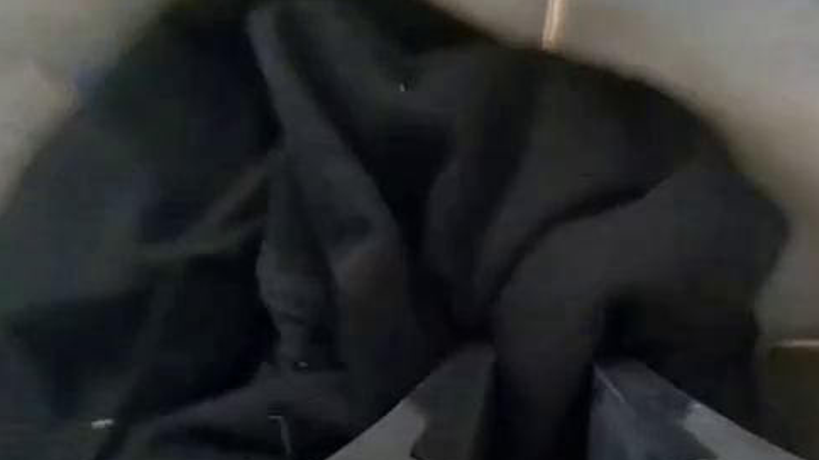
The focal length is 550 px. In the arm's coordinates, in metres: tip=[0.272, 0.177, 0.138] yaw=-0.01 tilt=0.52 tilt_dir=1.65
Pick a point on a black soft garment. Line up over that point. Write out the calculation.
Black soft garment: at (518, 210)
Spot straight below the gripper: (538, 360)
Gap right in the image: about -0.004 m
Gap up in the image: about 0.027 m
Image right, in the arm's axes = (cos(yaw), sin(yaw)) = (cos(-0.01), sin(-0.01)) = (1.000, -0.010)
Image up, in the arm's axes = (-sin(yaw), cos(yaw)) = (0.010, 1.000)
Move = gap right * image right + gap up * image up = -0.004 * (1.000, -0.010) + 0.027 * (0.010, 1.000) = (-0.004, 0.027) m
Target = tip + move = (0.272, 0.177) + (-0.004, 0.027) = (0.268, 0.204) m
Length of the move = sqrt((-0.004)^2 + 0.027^2) = 0.027 m
Lined up before the move (within 0.02 m)? 0.027 >= 0.02, so no
